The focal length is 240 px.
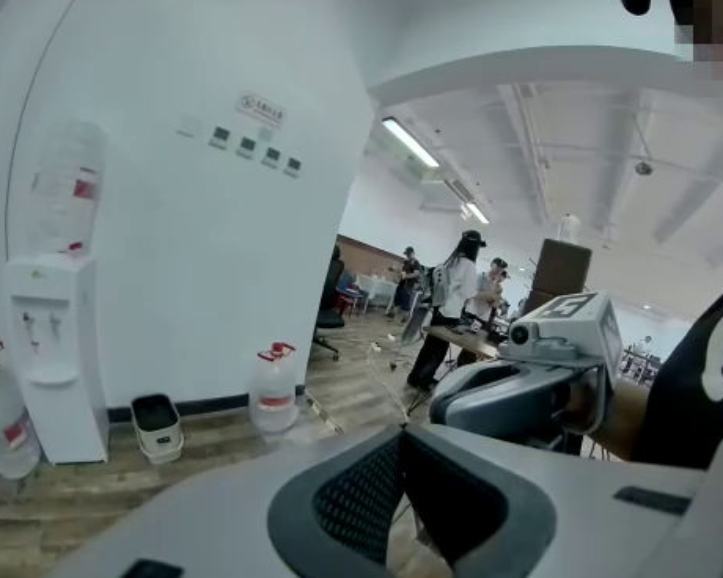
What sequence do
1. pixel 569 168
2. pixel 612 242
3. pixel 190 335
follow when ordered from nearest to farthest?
pixel 190 335
pixel 569 168
pixel 612 242

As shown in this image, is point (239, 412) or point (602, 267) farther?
point (602, 267)

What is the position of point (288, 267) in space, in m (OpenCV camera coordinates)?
(-0.431, -0.127, 1.401)

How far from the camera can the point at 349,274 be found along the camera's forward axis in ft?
15.01

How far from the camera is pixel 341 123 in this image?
1317 millimetres

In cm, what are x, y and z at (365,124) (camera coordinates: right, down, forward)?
(-0.2, -108.1, 141.9)

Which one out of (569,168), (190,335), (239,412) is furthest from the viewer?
(569,168)

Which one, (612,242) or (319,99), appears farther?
(612,242)

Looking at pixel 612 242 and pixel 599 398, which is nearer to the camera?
pixel 599 398

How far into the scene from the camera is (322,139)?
50.45 inches

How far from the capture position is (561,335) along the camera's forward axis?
15.3cm

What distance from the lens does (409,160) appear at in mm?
4071

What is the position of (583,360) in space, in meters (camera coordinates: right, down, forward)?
(0.168, 0.053, 0.129)

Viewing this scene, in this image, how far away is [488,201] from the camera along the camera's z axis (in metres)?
4.83

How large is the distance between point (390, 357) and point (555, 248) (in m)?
2.57

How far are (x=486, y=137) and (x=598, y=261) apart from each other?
11.811ft

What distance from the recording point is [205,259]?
3.579 feet

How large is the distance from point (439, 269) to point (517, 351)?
207.3 cm

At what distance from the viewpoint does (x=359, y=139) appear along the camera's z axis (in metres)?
1.43

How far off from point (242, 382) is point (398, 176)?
4.60 meters

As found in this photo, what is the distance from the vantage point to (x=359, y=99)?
1326 millimetres

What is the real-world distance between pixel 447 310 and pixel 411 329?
41.6 cm

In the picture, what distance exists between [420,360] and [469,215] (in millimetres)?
3984
